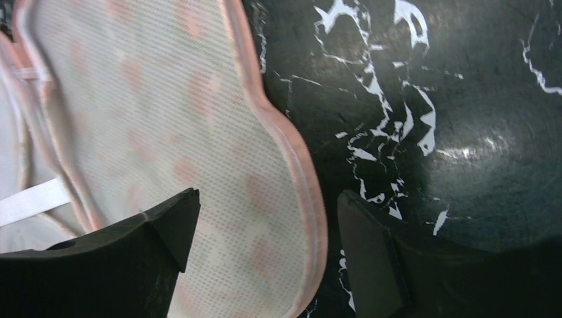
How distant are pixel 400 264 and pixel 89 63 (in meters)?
0.251

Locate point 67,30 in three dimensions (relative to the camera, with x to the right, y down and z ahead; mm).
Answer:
(-161, -99, 214)

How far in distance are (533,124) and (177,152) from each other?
0.661ft

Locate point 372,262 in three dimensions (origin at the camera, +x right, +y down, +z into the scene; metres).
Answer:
(0.030, 0.033, 0.095)

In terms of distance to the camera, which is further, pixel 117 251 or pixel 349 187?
pixel 349 187

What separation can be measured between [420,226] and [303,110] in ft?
0.303

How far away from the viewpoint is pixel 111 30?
0.665ft

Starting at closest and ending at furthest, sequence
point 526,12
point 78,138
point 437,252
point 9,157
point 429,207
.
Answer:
point 437,252 < point 526,12 < point 429,207 < point 78,138 < point 9,157

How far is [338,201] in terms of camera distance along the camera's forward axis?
0.484 feet

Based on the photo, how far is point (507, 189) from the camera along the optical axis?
0.140 m

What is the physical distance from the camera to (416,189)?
0.155 metres

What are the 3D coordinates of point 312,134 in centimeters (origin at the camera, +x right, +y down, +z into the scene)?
(1.8, -1.6, 16.9)

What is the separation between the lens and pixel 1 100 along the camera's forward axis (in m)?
0.267

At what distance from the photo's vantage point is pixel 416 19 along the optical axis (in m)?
0.137

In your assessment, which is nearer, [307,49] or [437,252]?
[437,252]

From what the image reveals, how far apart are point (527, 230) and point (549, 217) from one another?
0.011m

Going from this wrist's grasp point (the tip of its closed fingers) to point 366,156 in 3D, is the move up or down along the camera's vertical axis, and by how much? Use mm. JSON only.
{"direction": "up", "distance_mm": 21}

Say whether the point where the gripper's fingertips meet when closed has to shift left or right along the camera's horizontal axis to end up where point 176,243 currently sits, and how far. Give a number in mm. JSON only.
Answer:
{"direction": "left", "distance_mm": 35}

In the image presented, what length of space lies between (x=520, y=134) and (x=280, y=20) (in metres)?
0.134

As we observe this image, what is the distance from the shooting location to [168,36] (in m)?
0.186

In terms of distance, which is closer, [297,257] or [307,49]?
[307,49]

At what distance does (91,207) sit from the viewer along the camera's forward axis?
0.761 ft

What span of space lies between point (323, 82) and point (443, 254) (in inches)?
4.62

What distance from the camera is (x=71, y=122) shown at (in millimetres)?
226

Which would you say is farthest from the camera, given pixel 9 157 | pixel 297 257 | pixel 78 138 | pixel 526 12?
pixel 9 157

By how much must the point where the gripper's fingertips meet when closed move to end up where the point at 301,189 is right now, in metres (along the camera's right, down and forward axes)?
(0.020, -0.002, 0.020)

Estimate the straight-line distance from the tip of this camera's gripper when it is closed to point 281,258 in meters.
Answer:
0.061
